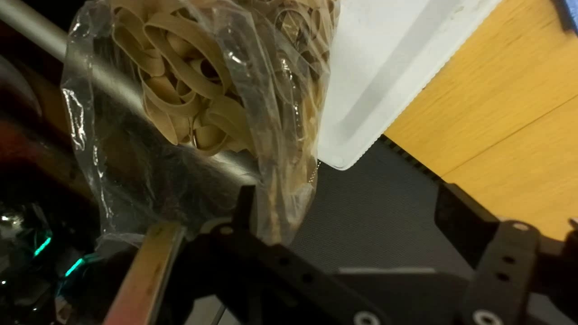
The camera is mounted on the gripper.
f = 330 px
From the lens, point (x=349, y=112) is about 0.356 m away.
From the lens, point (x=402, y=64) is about 0.306 m away.
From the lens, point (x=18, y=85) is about 0.811 m away.
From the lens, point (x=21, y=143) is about 0.995 m away.
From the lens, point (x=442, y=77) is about 0.447 m away.
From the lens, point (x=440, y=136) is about 0.501 m away.
